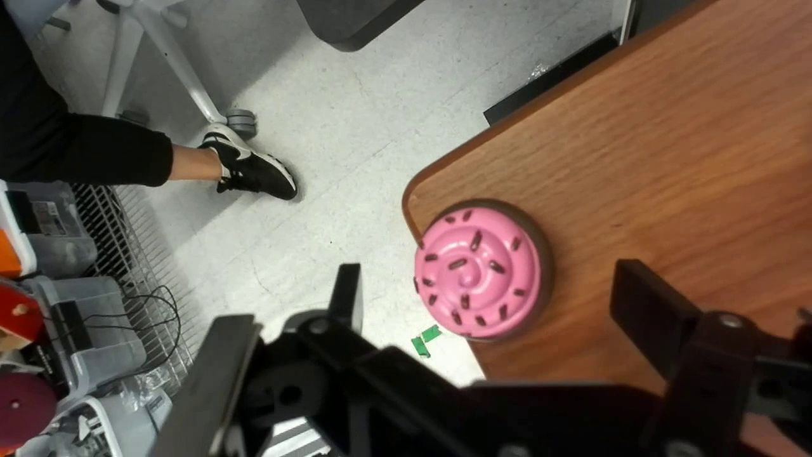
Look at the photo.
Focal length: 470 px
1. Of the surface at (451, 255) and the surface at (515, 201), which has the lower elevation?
The surface at (515, 201)
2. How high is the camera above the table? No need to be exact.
19cm
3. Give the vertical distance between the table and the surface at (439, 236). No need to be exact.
4cm
